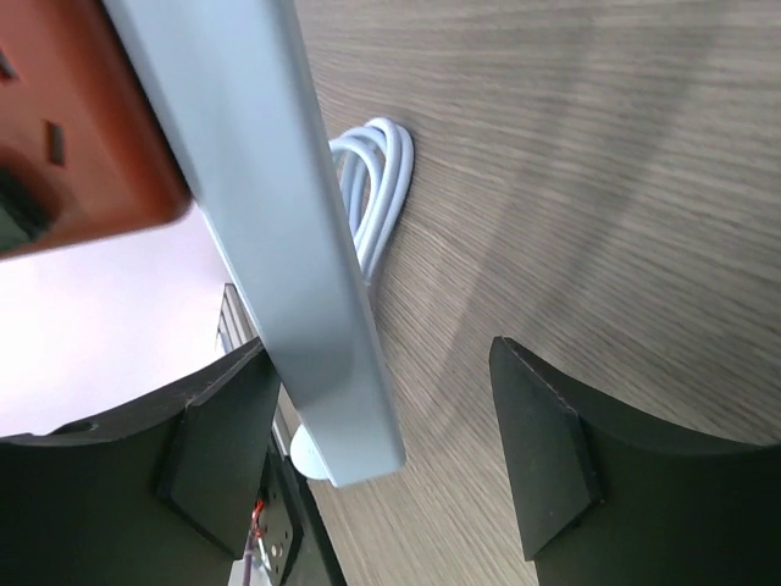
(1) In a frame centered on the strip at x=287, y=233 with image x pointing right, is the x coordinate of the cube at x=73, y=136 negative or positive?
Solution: negative
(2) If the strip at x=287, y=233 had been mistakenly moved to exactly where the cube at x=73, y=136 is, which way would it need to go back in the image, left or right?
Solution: right
